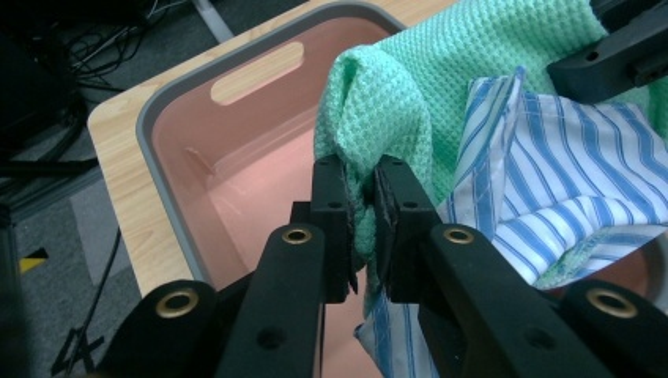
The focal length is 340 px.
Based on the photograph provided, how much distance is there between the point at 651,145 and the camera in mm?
132

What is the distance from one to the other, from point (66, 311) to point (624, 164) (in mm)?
1163

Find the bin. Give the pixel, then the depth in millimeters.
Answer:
(237, 196), 288 millimeters

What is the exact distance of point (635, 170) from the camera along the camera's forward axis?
0.440 ft

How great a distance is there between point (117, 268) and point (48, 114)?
70.5cm

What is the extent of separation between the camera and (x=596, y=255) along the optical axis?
0.133m

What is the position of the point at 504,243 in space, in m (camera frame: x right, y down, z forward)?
(0.053, 0.017, 0.106)

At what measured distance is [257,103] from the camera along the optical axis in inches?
11.32

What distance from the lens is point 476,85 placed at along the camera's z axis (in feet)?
0.362

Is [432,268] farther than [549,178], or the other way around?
[549,178]

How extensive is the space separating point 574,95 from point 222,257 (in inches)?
7.98

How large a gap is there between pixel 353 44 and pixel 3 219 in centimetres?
127.4

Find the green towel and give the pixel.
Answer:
[394,95]

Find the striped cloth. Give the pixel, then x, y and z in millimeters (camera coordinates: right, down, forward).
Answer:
(567, 158), at (89, -12, 130)

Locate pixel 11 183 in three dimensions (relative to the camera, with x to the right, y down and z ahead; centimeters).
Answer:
(-105.4, -1.9, 111.0)

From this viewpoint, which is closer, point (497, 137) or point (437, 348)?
point (437, 348)

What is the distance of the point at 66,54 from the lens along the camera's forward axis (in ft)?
4.838

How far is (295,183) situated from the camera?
28.8 cm

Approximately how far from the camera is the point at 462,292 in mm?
58

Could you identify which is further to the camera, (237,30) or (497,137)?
(237,30)
